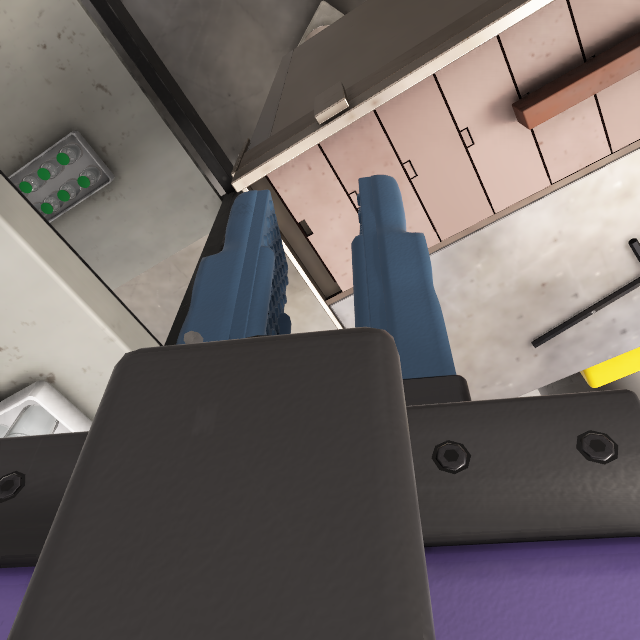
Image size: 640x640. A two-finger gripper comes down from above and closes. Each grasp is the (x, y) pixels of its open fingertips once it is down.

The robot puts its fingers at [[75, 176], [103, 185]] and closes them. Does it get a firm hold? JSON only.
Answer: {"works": true}

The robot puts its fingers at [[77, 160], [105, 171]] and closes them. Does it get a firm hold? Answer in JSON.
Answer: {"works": false, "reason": "slips"}

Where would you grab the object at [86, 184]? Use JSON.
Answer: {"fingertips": [[81, 167], [99, 185]]}

